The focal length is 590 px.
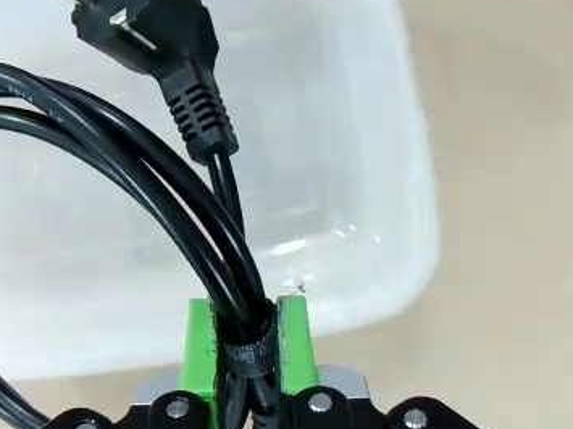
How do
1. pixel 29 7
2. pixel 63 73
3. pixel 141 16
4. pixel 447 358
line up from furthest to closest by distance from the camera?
pixel 447 358 → pixel 63 73 → pixel 29 7 → pixel 141 16

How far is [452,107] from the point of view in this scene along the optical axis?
0.367 m

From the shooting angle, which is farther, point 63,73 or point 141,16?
point 63,73

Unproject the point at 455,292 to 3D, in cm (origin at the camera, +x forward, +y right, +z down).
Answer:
(37.7, 11.3, 5.2)

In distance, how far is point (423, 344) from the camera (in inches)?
14.95

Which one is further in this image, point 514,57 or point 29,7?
point 514,57

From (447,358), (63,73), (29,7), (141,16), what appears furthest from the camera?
(447,358)

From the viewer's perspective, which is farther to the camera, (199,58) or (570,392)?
(570,392)

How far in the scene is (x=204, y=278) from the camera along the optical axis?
140 millimetres

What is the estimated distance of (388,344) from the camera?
380 millimetres

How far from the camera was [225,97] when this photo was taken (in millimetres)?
361

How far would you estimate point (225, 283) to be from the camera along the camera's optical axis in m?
0.140

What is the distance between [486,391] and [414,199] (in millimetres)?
197

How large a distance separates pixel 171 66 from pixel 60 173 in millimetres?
251

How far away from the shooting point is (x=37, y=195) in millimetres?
365

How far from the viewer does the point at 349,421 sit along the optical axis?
104 millimetres

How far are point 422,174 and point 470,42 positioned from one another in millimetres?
156

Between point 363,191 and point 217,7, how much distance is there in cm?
15.0

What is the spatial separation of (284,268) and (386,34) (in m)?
0.173

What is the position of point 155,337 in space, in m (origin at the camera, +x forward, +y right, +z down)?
(0.284, -0.065, 0.062)

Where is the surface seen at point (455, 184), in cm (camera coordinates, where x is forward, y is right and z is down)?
(37.1, 11.1, -1.9)

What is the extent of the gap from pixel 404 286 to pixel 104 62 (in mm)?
234

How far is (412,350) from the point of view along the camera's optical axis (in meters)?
0.380
